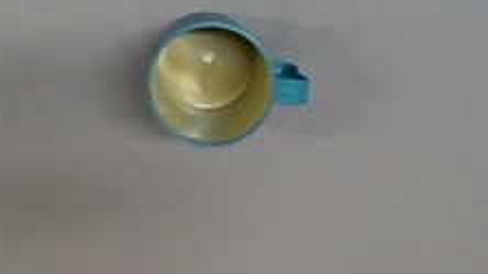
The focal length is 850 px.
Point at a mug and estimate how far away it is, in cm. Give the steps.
Pixel: (214, 83)
Edge pixels: (180, 138), (256, 40)
Size in the image = √((256 - 180)² + (138 - 40)²) = 124 px
True size ≈ 9.1 cm
Distance from the camera = focal length × true size / size in the image = 850 × 9.1 / 124 = 62.4 cm
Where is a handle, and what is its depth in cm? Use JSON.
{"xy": [293, 88], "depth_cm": 57.8}
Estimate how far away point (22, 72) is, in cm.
63.7
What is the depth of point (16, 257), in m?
0.67
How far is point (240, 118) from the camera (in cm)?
60.4
